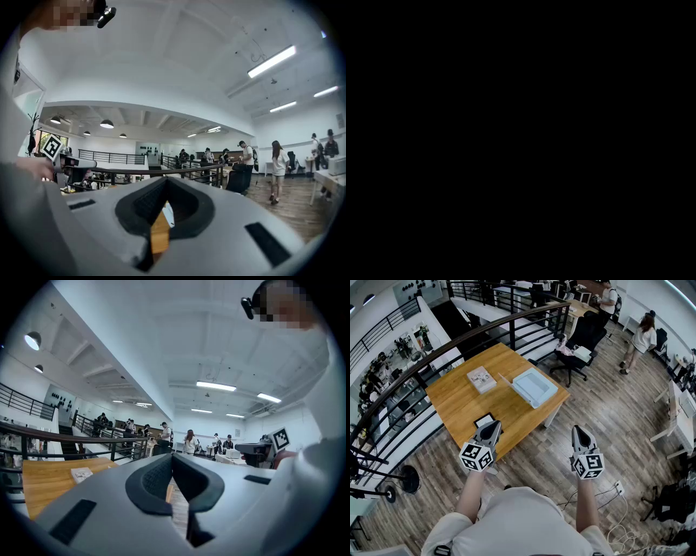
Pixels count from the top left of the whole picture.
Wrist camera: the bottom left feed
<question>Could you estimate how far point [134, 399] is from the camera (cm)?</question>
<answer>Depth: 586.8 centimeters.</answer>
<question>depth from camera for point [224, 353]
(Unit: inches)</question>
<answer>Its depth is about 70.5 inches.</answer>
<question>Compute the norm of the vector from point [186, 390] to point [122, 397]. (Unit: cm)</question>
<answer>That's roughly 504.5 centimeters.</answer>
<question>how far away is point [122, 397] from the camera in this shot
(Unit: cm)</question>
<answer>The depth is 585.5 centimeters.</answer>
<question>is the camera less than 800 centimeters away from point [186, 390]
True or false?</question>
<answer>true</answer>
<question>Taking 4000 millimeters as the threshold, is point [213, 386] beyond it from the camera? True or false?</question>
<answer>false</answer>
